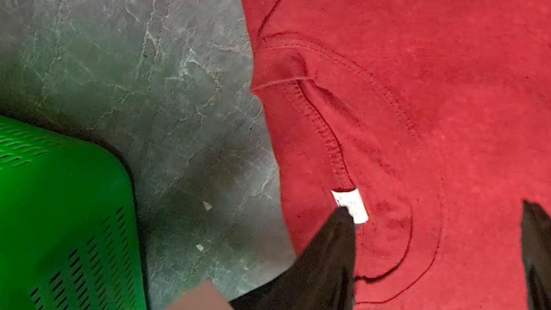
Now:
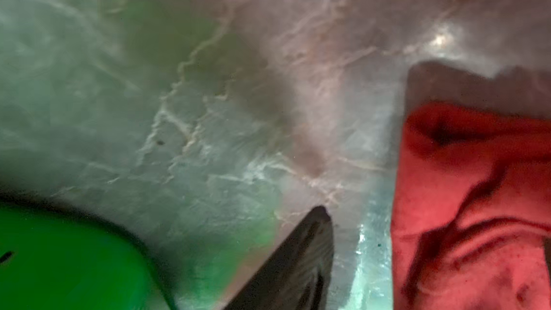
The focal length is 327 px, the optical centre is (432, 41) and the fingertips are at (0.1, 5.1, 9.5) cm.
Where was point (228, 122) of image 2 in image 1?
[170, 31]
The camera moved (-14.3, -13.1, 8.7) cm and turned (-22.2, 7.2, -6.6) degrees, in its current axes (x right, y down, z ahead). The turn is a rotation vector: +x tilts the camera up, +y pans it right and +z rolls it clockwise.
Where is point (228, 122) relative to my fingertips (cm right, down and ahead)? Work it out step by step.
In image 1: (170, 31)
Lens distortion: small
Corrected for the turn = (170, 31) rotated by (22.2, -7.2, 6.6) degrees = (66, -158)
Shift in y = -158 - 122 = -280 px
Pixels from centre = -158 - 41 = -199 px
Depth = (focal length * move down - pixels from centre * move ahead) / shift = (327 * (-13.1) - (-199) * 8.7) / (-280) = (-4283.7 - (-1731.3)) / (-280) = -2552.4 / (-280) = 9.1 cm
Right of the camera ≈ -5.7 cm
Down from the camera ≈ 2.1 cm
Offset = (right, down, depth) - fingertips = (-5.7, 2.1, 9.1) - (0.1, 5.1, 9.5) = (-5.8, -3.0, -0.4) cm
Between the fingers? no
